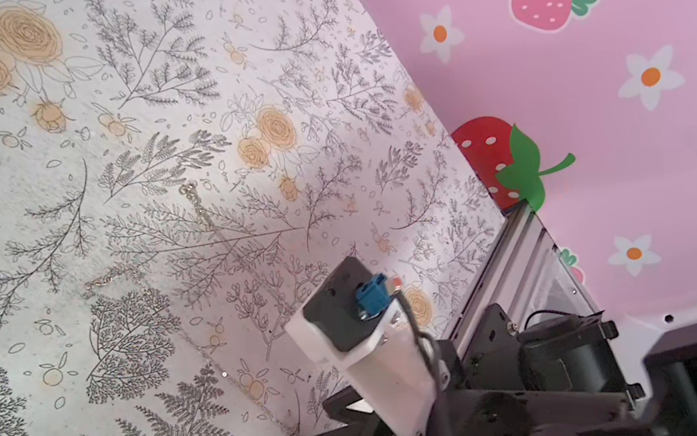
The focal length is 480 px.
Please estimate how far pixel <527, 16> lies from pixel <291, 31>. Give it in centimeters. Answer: 26.8
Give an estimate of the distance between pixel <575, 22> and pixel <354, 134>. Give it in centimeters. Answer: 27.5
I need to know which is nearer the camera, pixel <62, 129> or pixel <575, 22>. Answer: pixel <62, 129>
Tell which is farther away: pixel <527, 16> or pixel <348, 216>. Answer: pixel <527, 16>
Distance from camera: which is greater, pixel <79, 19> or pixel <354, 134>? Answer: pixel <354, 134>
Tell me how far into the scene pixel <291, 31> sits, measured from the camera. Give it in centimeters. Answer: 50.7
